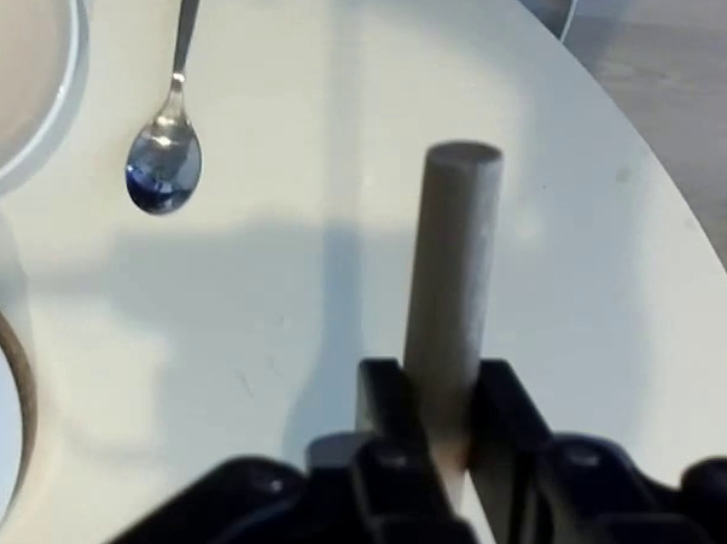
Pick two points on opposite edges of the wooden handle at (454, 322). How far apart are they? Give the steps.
Actual span ~ 1.3 cm
Edges: (409, 318), (482, 326)
Apparent span = sqrt((482 - 409)**2 + (326 - 318)**2) = 73 px
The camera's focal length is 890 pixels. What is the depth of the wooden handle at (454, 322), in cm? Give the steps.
Distance from the camera = focal length * actual span / apparent span = 890 * 1.3 / 73 = 15.8 cm
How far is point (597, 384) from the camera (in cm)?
49.3
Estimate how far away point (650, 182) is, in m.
0.482
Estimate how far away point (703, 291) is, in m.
0.488
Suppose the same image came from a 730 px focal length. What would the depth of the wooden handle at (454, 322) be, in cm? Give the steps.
Distance from the camera = focal length * actual span / apparent span = 730 * 1.3 / 73 = 13.0 cm
